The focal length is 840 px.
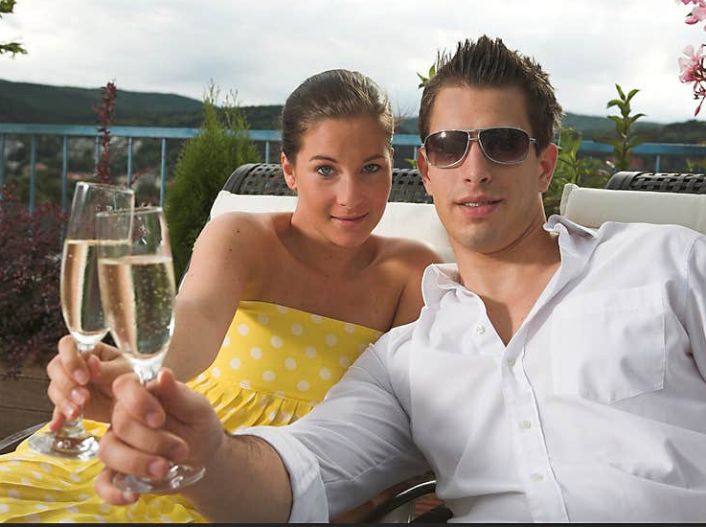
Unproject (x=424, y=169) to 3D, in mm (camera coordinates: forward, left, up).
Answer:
(2083, -179, 235)

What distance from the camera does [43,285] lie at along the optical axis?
433 centimetres

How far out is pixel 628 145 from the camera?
381 cm

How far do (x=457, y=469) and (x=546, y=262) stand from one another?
0.53 m

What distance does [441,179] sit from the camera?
1.95 m

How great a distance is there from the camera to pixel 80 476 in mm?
1717

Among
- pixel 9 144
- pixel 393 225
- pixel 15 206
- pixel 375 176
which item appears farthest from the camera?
pixel 9 144

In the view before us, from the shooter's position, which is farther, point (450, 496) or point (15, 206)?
point (15, 206)

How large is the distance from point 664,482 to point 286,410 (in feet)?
3.35

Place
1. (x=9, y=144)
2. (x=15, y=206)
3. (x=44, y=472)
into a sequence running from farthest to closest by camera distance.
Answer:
(x=9, y=144) → (x=15, y=206) → (x=44, y=472)

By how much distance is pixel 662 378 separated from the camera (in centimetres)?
166

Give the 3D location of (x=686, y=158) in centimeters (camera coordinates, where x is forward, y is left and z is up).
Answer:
(507, -204, 64)

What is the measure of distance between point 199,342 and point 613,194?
4.35 ft

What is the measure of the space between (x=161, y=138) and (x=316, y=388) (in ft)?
14.6

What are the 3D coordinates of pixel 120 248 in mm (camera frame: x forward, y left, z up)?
(1053, 291, 18)

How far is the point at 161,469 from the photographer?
1.03 meters

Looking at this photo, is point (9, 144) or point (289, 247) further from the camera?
point (9, 144)

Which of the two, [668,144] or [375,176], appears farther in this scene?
[668,144]

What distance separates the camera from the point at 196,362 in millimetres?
1852

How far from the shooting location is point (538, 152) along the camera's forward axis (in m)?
2.00

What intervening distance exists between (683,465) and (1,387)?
139 inches

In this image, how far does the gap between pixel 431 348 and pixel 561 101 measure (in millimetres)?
732

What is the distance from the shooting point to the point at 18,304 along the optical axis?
4248 mm
